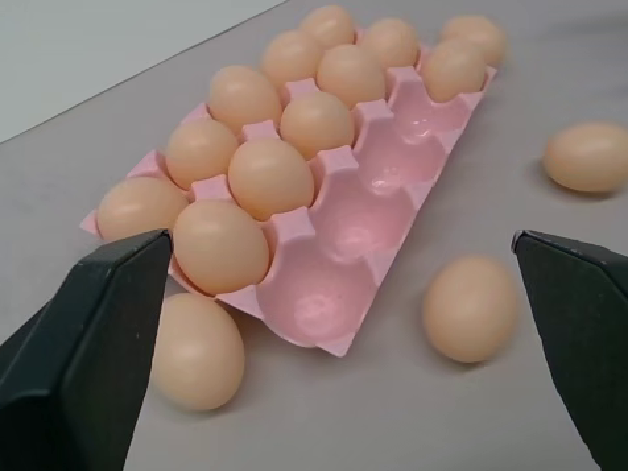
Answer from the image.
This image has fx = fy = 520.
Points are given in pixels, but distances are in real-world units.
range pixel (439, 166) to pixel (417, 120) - 55 millimeters
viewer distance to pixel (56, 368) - 60 millimeters
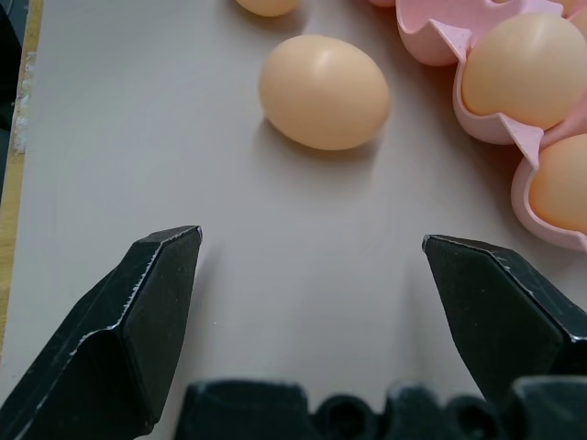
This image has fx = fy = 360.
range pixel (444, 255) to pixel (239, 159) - 80 millimeters
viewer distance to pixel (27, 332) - 103 millimeters
